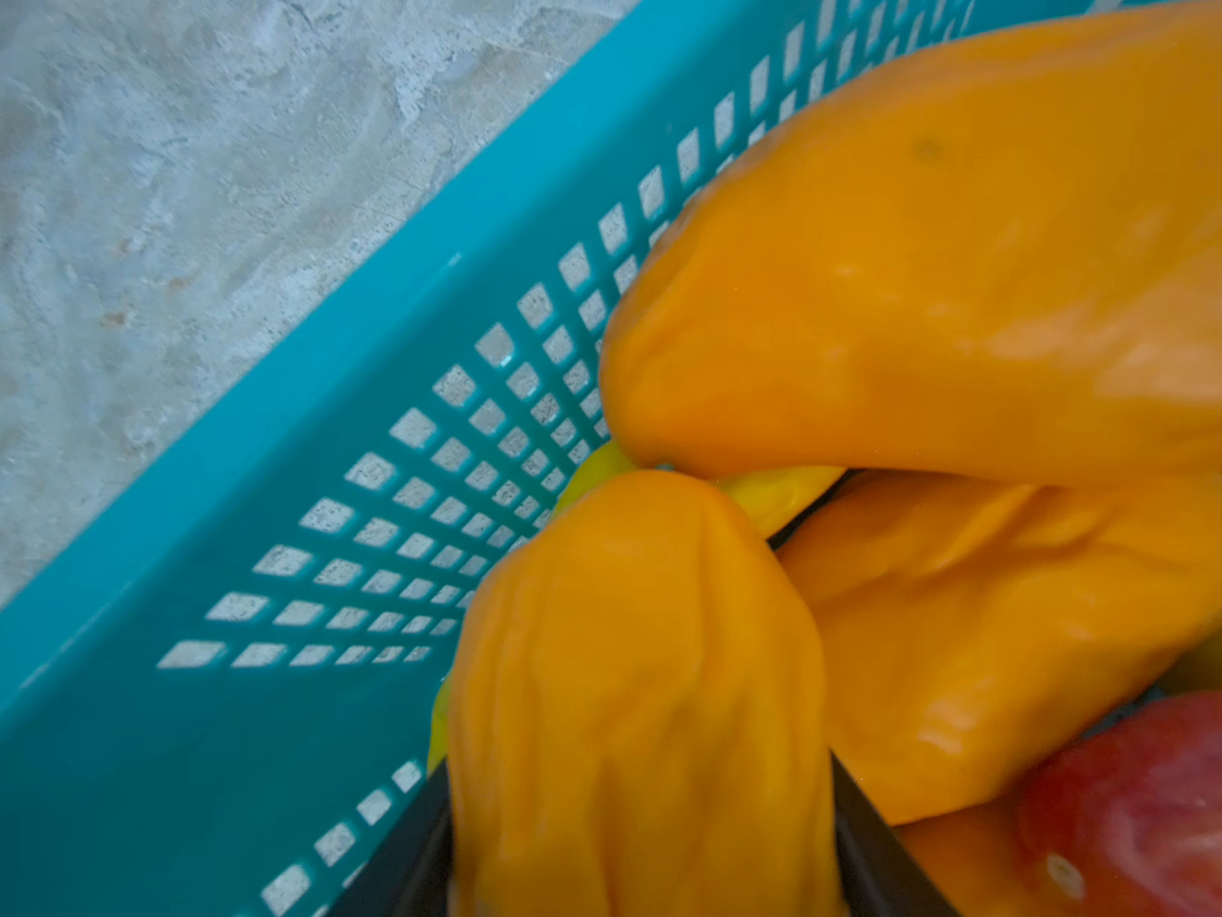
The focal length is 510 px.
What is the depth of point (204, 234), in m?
0.200
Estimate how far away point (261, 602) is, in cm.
10.6
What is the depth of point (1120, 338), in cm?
7.4
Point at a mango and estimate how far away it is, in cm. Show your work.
Pixel: (636, 674)
Endpoints: (450, 699), (826, 692)
Size in pixels = √((826 - 450)² + (699 - 692)²) = 376 px
Real size ≈ 5.3 cm
Distance = focal length × real size / size in pixels = 510 × 5.3 / 376 = 7.2 cm
